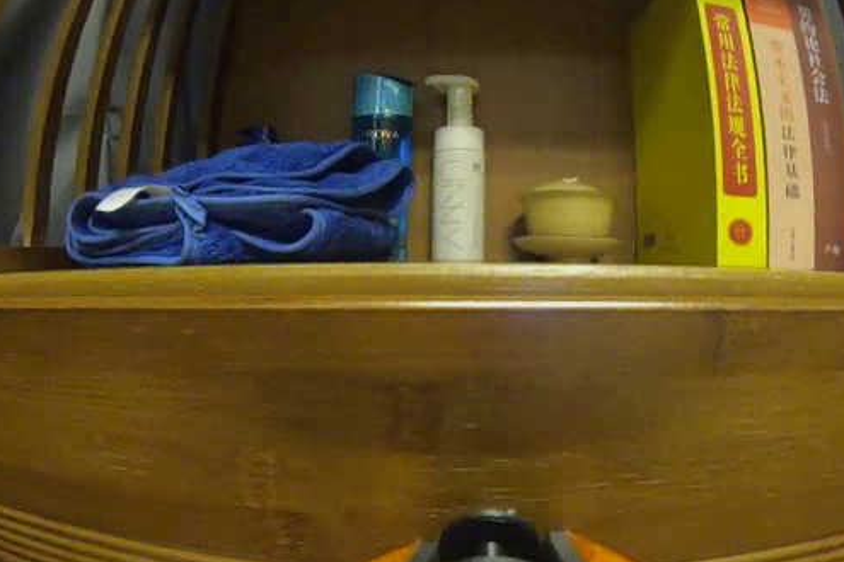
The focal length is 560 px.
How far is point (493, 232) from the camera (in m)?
0.515
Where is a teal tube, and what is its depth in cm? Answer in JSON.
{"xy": [382, 118], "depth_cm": 43.4}
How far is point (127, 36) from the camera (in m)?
0.311
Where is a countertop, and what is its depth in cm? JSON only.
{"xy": [481, 283], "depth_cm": 13.7}
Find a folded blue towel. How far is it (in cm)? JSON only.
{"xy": [242, 206], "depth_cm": 24.1}
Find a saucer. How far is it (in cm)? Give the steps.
Position in the image: (568, 246)
Edges: (518, 247), (611, 249)
Apparent size = sqrt((611 - 518)**2 + (249 - 247)**2) = 93 px
Physical size ~ 7.6 cm
Distance = focal length * physical size / apparent size = 560 * 7.6 / 93 = 45.8 cm
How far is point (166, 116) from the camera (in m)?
0.388
